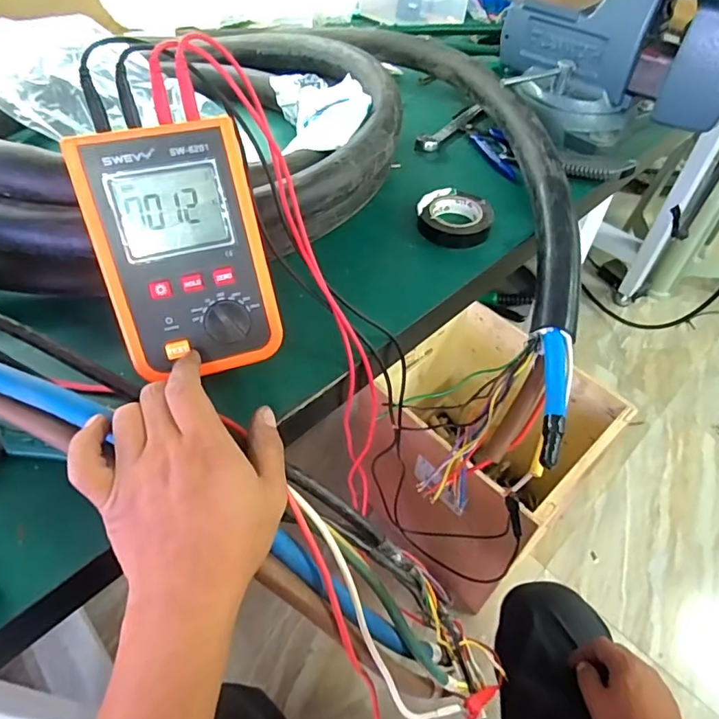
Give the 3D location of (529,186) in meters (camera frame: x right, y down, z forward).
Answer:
(0.179, -0.182, 0.520)

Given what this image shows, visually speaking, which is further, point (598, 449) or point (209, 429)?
point (598, 449)

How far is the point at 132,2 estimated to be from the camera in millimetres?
733

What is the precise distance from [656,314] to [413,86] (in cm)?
137.4

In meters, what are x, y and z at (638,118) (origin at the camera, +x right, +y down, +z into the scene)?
(0.368, -0.318, 0.646)

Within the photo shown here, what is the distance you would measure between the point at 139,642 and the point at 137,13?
84.0 cm

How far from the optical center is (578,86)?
60.9 centimetres

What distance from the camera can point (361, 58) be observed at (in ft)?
1.958

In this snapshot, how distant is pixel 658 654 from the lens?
102.3 centimetres

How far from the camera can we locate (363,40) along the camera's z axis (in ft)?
2.398

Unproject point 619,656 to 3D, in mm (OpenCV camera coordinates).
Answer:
(253, 287, 489)

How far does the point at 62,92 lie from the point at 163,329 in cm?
39.2

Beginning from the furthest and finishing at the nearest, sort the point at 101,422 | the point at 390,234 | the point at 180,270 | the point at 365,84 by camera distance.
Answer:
1. the point at 365,84
2. the point at 390,234
3. the point at 180,270
4. the point at 101,422

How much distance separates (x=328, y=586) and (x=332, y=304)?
19.5 cm

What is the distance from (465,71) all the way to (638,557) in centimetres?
109.1

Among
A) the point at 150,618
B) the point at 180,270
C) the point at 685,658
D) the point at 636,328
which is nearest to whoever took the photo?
the point at 150,618

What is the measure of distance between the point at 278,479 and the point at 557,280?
0.302 metres

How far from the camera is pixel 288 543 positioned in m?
0.332

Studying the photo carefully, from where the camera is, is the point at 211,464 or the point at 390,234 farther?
the point at 390,234

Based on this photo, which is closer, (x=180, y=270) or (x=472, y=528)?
(x=180, y=270)

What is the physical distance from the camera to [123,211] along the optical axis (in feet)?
1.016

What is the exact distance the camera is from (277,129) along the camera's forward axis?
24.50 inches

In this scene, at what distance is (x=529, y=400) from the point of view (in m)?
0.440
